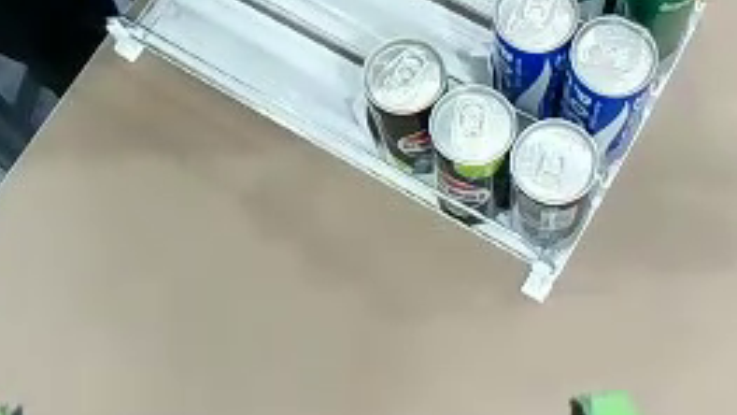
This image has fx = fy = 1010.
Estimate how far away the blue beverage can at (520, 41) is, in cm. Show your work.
Real span: about 4.5 cm
Opposite edges: (494, 35), (568, 53)
Apparent span = sqrt((568 - 494)^2 + (53 - 35)^2) = 76 px
Depth = focal length * real span / apparent span = 1010 * 4.5 / 76 = 59.8 cm
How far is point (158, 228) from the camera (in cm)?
72.8
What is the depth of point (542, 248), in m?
0.661
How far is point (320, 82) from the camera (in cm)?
74.3
